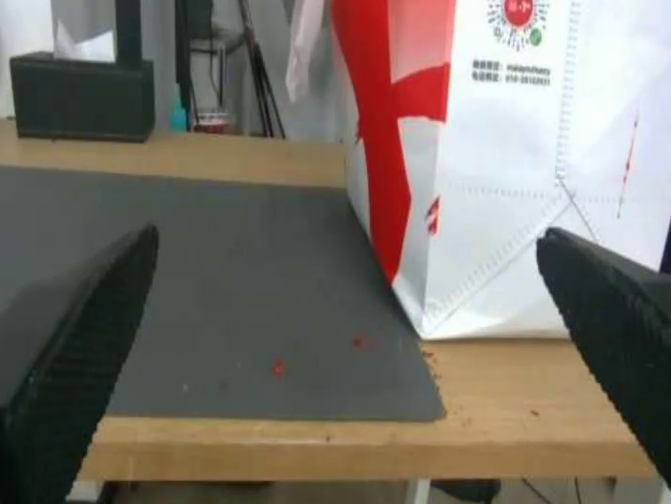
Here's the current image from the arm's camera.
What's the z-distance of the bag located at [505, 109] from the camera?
0.326 meters

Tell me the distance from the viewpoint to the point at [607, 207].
0.348 meters

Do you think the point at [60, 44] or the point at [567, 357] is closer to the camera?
The point at [567, 357]

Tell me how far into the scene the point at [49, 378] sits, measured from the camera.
0.072 meters

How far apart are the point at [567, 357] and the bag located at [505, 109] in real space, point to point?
0.153 meters

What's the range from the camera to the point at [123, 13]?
0.895 meters

